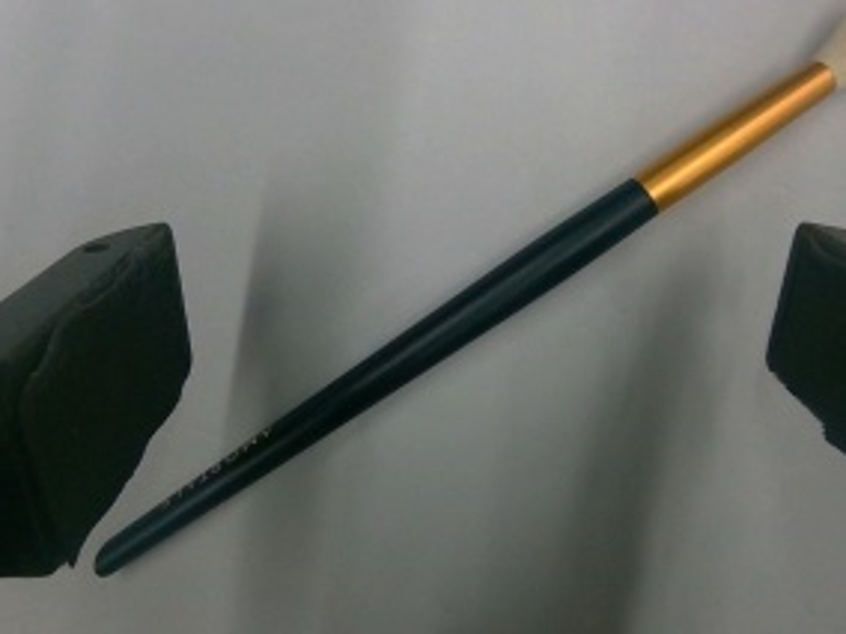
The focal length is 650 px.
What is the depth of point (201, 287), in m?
0.11
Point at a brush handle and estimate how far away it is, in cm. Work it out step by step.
Location: (597, 227)
Opposite edges: (95, 562), (648, 194)
Size in the image = √((648 − 95)² + (562 − 194)²) = 664 px
True size ≈ 11.4 cm
Distance from the camera = focal length × true size ÷ size in the image = 650 × 11.4 ÷ 664 = 11.2 cm
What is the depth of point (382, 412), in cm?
11.3
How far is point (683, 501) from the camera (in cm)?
11.3
